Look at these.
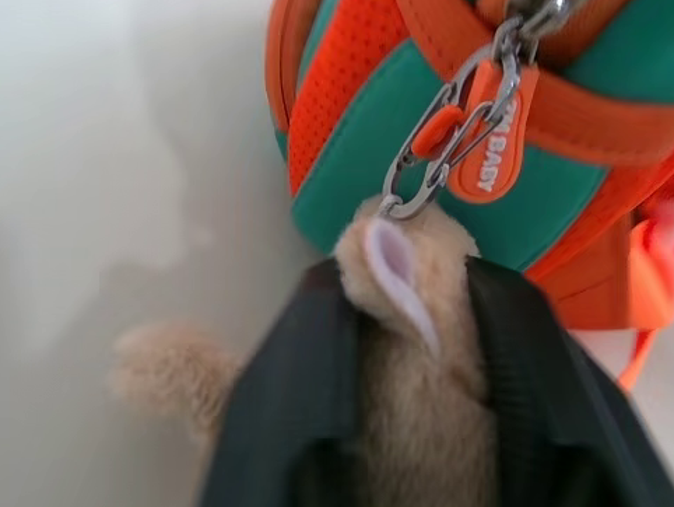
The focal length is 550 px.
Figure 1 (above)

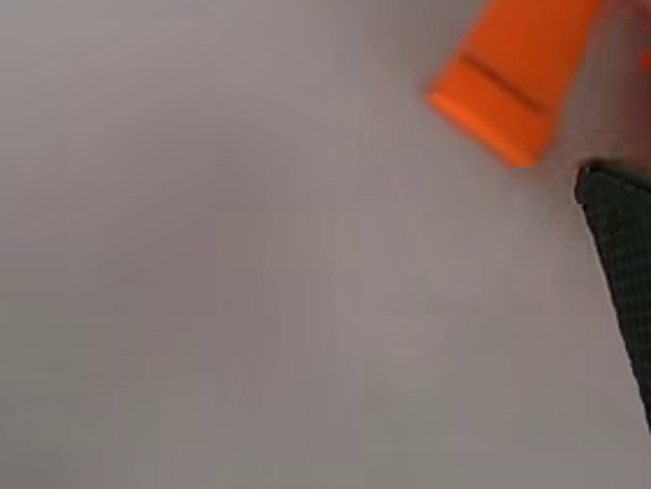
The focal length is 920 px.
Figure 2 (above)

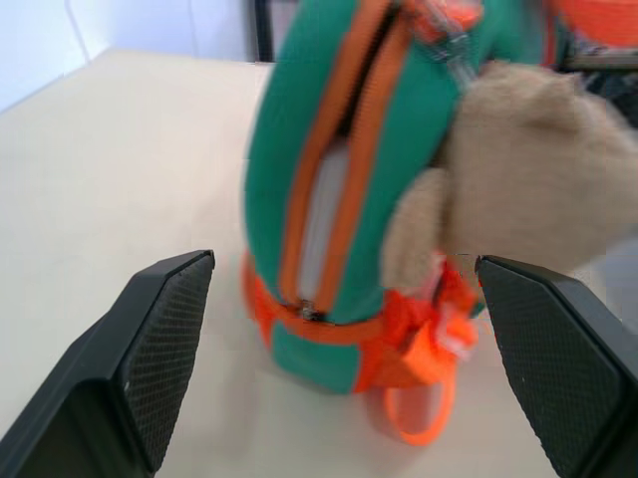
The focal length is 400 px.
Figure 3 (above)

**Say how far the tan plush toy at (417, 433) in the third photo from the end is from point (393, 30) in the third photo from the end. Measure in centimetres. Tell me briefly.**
Roughly 6.6 cm in a straight line.

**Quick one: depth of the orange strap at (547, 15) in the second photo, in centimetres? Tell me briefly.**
About 20.9 cm from the camera.

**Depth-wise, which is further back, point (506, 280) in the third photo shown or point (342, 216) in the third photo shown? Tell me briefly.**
Point (342, 216) in the third photo shown is further.

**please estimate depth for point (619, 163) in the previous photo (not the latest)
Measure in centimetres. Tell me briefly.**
That's 10.3 cm.

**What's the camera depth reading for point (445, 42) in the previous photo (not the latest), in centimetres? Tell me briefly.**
19.6 cm or so.

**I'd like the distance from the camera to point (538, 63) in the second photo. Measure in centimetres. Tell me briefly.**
Estimated at 20.2 cm.

